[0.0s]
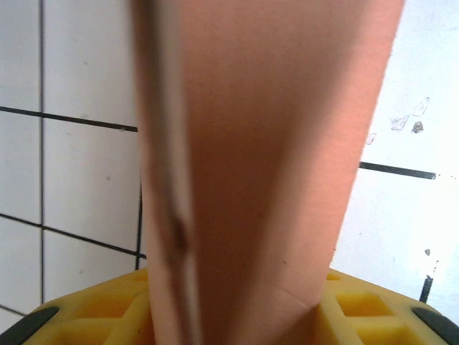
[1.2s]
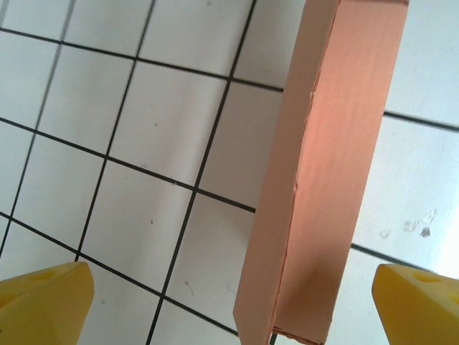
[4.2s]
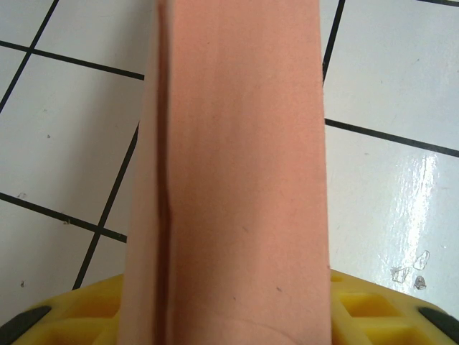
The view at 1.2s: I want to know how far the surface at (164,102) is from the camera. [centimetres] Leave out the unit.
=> 26.2
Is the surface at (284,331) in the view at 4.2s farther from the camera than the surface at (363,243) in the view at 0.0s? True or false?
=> False.
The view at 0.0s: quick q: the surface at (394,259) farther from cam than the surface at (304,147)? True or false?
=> True.
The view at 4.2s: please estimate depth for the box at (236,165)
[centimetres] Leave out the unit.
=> 5.9
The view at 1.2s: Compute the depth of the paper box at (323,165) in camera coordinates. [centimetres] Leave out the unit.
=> 11.7
